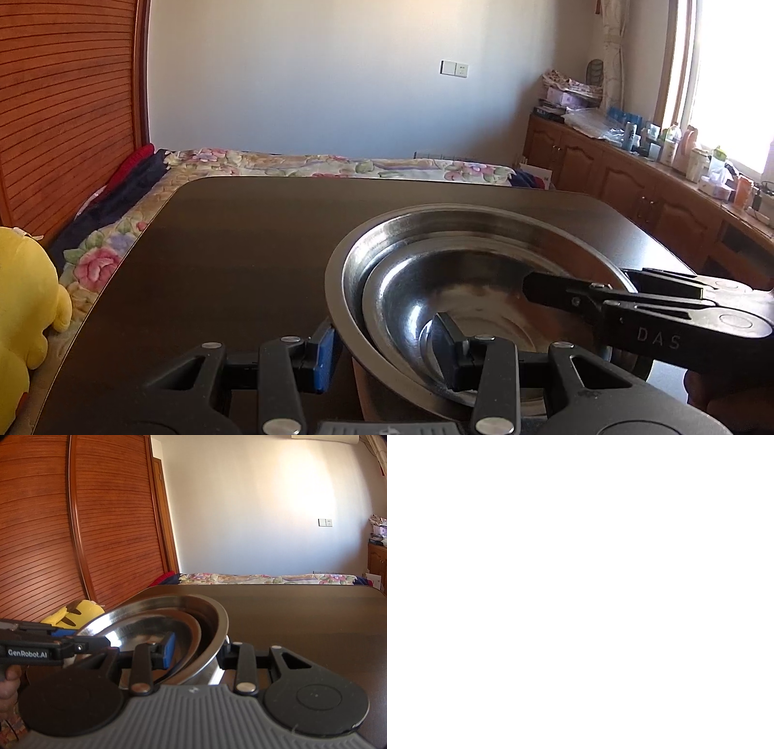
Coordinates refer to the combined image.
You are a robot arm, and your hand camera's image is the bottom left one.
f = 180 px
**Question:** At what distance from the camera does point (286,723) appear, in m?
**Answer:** 0.04

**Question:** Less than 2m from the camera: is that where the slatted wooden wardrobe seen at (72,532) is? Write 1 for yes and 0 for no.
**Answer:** 1

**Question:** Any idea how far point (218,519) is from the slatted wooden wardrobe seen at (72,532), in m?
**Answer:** 1.68

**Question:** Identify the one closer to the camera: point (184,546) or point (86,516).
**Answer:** point (86,516)

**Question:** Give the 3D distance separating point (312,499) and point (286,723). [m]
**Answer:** 2.14

